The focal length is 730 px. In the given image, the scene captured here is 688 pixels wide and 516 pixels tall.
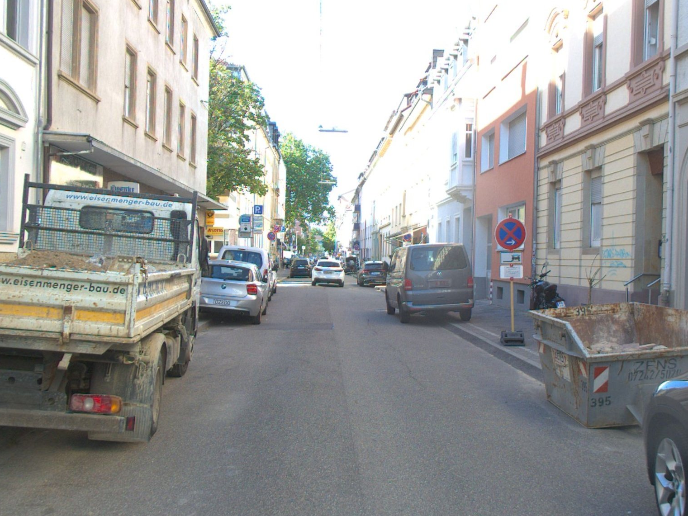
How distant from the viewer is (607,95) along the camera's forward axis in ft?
51.6

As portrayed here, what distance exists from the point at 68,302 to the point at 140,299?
0.44 metres

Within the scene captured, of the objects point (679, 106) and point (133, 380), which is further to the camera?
point (679, 106)

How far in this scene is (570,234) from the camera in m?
18.0

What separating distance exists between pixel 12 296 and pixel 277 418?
3109 mm

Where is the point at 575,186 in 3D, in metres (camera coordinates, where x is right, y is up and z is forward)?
(5.63, 1.65, 17.66)

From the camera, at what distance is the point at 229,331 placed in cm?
1623

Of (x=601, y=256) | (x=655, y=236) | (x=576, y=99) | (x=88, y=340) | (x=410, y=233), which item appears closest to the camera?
(x=88, y=340)

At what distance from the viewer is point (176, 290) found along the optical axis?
6.66 meters

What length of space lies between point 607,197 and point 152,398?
12373mm

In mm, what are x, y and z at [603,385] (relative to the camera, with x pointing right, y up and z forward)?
(2515, -1178, 7029)

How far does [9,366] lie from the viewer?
18.8 feet

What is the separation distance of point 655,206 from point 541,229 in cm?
630

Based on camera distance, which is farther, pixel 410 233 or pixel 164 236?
pixel 410 233

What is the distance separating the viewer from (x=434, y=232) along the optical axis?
40.1 meters

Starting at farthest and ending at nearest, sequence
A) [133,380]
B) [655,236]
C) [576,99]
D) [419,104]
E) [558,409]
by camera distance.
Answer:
[419,104], [576,99], [655,236], [558,409], [133,380]

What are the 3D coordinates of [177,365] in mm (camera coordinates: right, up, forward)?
(-1898, -1169, 8348)

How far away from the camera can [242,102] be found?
43466mm

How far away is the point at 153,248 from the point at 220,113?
1369 inches

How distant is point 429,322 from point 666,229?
24.8ft

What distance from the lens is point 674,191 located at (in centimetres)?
1257

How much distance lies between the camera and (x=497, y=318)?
63.2ft

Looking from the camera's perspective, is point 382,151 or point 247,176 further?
point 382,151
